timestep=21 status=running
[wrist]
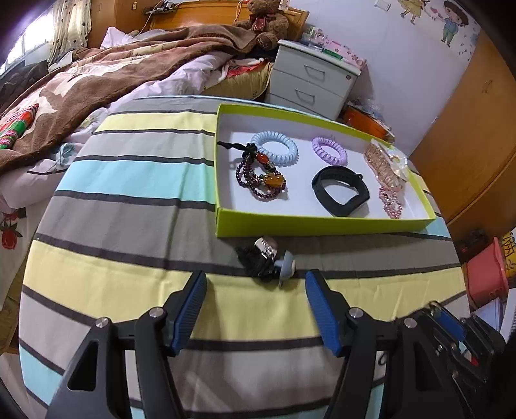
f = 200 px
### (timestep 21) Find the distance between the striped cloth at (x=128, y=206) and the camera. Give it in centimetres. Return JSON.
{"estimate_cm": 14.0}

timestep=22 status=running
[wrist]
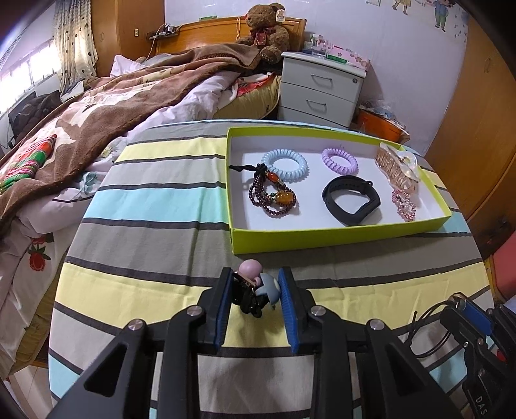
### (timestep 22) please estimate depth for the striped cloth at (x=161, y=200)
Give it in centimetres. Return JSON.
{"estimate_cm": 18.8}

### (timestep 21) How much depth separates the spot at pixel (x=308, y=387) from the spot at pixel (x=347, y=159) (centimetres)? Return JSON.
{"estimate_cm": 13.8}

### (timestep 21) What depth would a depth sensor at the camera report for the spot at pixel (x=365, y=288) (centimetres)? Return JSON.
{"estimate_cm": 14.7}

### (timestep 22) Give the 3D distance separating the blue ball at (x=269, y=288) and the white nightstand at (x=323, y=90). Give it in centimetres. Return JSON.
{"estimate_cm": 96.6}

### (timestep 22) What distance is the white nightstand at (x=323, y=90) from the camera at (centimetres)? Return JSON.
{"estimate_cm": 74.5}

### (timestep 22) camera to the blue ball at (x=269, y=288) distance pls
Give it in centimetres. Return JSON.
{"estimate_cm": 10.4}

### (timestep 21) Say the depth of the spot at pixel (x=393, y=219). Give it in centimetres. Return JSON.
{"estimate_cm": 15.2}

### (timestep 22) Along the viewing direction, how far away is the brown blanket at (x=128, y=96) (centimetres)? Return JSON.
{"estimate_cm": 59.6}

